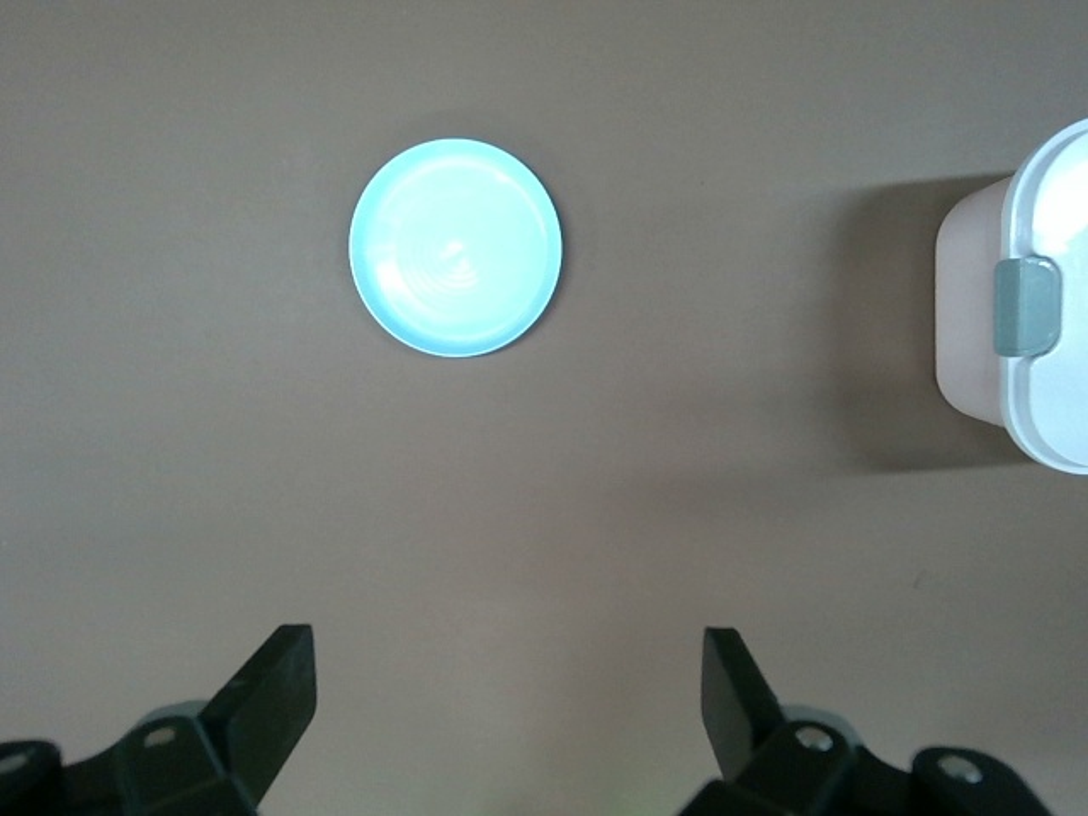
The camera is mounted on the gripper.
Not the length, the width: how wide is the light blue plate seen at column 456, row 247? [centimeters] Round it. 18 cm.
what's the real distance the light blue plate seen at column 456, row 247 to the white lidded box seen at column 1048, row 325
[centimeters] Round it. 45 cm.
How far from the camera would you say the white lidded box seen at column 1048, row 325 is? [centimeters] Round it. 43 cm.
